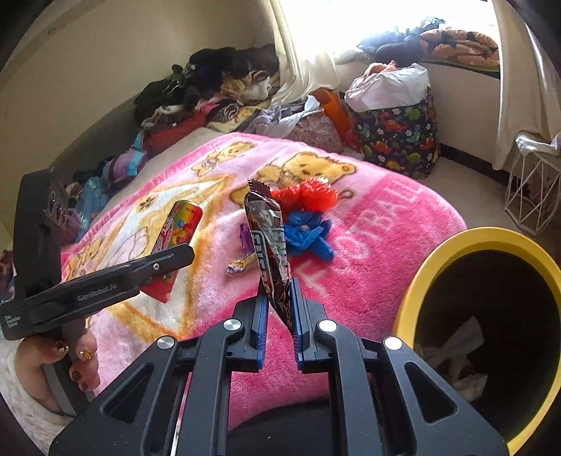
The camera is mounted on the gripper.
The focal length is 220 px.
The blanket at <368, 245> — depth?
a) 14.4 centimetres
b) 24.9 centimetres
b
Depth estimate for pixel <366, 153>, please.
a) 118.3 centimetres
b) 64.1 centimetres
a
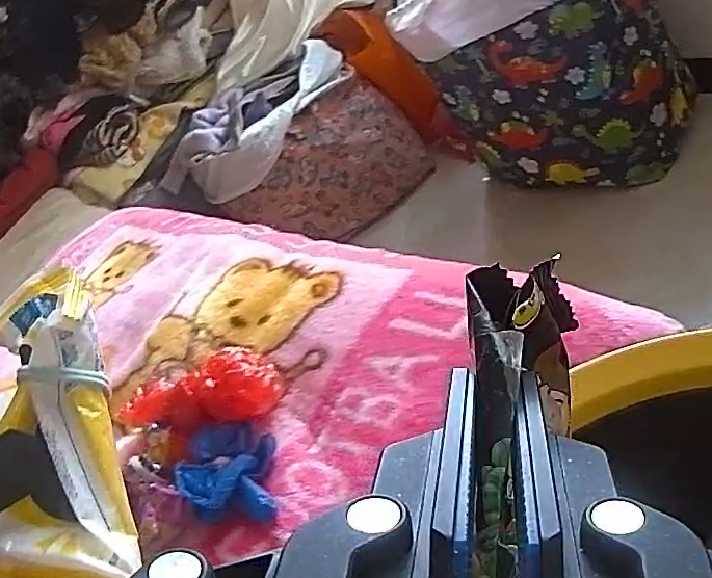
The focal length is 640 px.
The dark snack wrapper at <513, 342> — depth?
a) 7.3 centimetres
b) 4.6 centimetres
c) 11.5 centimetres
c
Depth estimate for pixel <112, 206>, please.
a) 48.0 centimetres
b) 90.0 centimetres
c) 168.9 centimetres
c
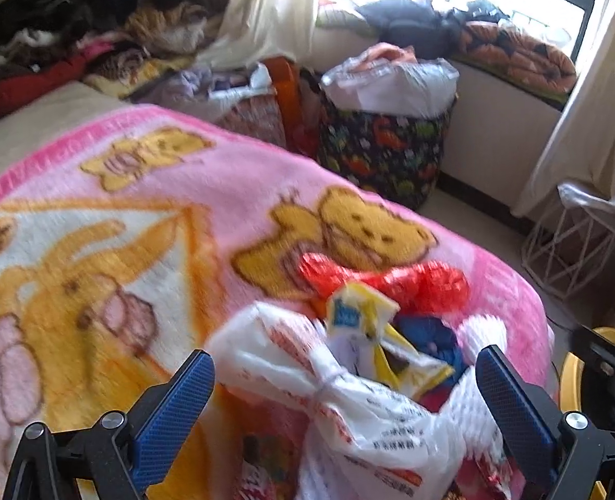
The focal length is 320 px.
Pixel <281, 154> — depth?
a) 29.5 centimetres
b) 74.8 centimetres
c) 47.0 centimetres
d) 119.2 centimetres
c
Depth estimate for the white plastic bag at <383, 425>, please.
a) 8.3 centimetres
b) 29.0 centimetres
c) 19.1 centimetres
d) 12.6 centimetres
d
